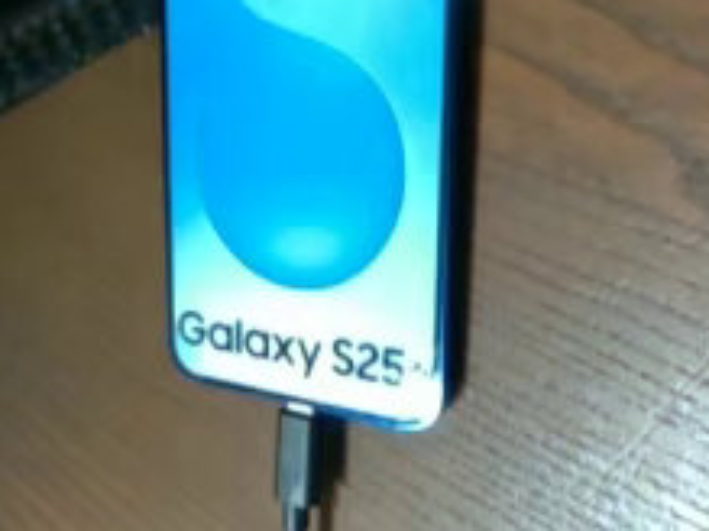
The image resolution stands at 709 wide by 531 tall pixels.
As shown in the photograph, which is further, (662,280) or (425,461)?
(425,461)

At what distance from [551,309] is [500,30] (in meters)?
0.06

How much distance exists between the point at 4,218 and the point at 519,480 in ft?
0.60

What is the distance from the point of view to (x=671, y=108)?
191mm

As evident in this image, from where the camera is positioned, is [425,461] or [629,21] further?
[425,461]

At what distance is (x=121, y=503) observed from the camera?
0.31m

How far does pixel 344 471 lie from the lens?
9.93 inches

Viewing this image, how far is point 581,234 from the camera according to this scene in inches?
8.07

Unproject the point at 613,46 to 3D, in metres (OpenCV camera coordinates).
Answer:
(0.048, -0.040, 0.195)

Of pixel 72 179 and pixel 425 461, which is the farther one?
pixel 72 179

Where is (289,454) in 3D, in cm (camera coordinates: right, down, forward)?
(-1.6, 4.6, 25.2)

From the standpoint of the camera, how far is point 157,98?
0.896ft

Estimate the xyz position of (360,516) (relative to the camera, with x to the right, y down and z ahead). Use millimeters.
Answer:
(2, 60, 252)

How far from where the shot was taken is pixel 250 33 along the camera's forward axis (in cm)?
23.4

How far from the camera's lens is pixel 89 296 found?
0.30 m

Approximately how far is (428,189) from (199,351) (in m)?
0.08

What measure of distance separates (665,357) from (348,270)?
2.75 inches

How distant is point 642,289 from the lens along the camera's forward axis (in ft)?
0.65

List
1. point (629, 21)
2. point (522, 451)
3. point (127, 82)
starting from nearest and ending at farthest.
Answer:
point (629, 21) < point (522, 451) < point (127, 82)

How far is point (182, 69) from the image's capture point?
245mm

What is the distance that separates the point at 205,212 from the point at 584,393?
98 mm

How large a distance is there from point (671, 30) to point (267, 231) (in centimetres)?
9.8

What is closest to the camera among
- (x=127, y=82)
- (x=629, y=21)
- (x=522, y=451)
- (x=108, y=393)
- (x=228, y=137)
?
(x=629, y=21)
